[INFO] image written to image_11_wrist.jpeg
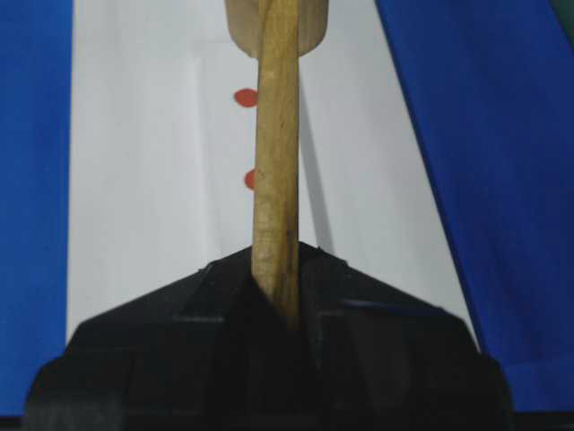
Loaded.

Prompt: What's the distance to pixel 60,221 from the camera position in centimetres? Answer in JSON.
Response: {"value_cm": 35.1}

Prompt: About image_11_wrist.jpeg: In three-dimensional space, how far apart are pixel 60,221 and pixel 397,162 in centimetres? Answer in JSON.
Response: {"value_cm": 21.6}

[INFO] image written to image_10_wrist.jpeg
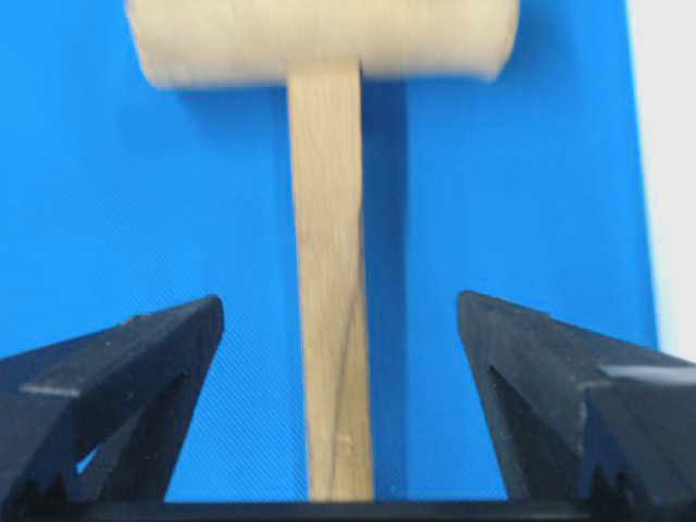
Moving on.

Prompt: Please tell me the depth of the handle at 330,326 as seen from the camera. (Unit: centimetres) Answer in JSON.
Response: {"value_cm": 21.2}

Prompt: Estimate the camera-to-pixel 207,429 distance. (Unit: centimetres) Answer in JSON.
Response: {"value_cm": 22.8}

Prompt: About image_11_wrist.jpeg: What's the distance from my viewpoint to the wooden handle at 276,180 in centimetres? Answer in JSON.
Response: {"value_cm": 12.7}

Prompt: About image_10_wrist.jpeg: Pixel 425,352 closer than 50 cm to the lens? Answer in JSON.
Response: {"value": true}

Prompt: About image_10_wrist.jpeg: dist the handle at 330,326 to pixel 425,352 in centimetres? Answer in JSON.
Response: {"value_cm": 3.7}

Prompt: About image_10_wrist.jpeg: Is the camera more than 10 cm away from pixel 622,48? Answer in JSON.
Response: {"value": true}

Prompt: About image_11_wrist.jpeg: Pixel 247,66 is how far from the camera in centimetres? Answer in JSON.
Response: {"value_cm": 39.0}

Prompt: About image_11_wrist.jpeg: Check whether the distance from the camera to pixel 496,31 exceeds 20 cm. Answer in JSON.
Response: {"value": true}

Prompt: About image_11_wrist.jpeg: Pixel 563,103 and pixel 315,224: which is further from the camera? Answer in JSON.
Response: {"value": "pixel 563,103"}

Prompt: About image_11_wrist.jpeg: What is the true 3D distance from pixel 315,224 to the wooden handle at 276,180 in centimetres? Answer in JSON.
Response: {"value_cm": 22.4}

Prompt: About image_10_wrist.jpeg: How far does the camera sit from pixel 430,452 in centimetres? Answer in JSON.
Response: {"value_cm": 22.3}

